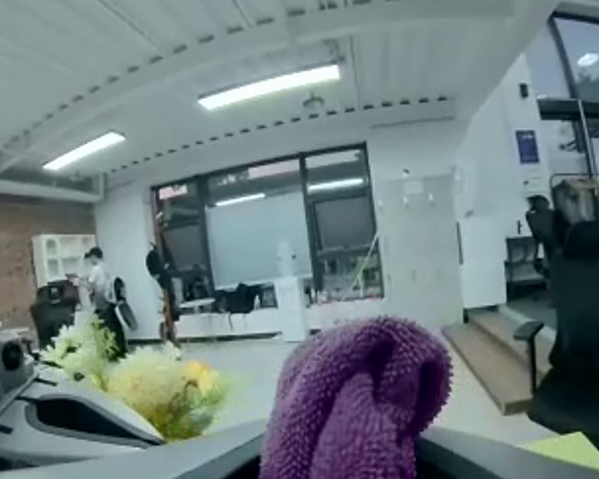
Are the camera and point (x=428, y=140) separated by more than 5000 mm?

No

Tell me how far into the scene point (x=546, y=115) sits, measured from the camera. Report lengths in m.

About 3.352 m

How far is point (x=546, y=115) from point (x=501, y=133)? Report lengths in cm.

About 97.0 cm

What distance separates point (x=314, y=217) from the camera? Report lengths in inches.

About 167.0 in

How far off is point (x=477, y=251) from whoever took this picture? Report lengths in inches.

About 120.5 in

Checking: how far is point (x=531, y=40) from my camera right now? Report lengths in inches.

About 69.6 in

